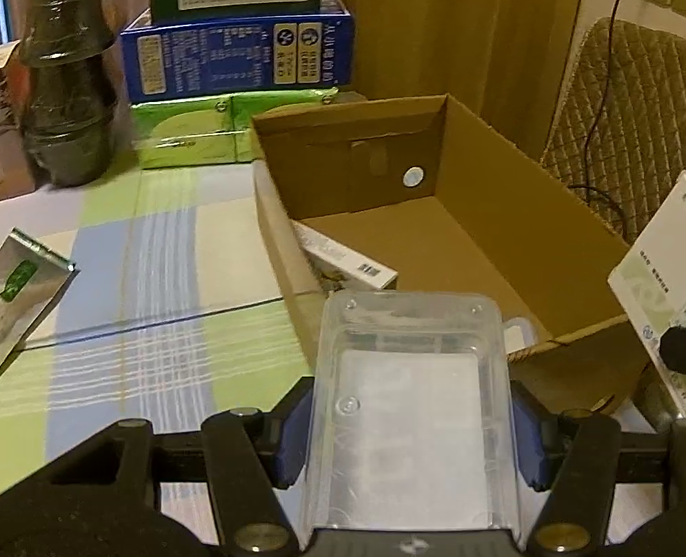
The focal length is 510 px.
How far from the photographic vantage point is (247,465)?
83 mm

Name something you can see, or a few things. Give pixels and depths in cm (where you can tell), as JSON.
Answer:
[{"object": "dark jar", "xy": [69, 82], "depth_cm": 51.8}, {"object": "cardboard box", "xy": [458, 234], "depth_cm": 53.7}, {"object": "checked desk", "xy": [162, 268], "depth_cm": 49.4}, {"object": "clear plastic tray", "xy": [414, 399]}]

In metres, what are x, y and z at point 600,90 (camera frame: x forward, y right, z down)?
(0.790, 0.450, -0.337)

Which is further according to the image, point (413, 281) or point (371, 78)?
point (371, 78)

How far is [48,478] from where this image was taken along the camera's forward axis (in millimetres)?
72

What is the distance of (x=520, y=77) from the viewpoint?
3.049 feet

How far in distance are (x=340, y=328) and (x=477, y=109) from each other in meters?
0.906

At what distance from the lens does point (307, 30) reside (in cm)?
54.5

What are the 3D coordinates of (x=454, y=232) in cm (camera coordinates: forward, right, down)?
(53.9, 11.8, -4.9)

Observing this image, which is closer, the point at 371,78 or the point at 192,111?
the point at 192,111

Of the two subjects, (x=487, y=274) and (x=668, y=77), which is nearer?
(x=487, y=274)

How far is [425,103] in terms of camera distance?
0.502 metres

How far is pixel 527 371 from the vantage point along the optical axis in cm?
25.5

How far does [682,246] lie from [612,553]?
0.570 feet

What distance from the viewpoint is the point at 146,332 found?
16.94 inches

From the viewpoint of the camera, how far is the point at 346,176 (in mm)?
531

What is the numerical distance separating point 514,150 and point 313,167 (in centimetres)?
20.1

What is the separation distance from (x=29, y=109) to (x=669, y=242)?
65.5 centimetres
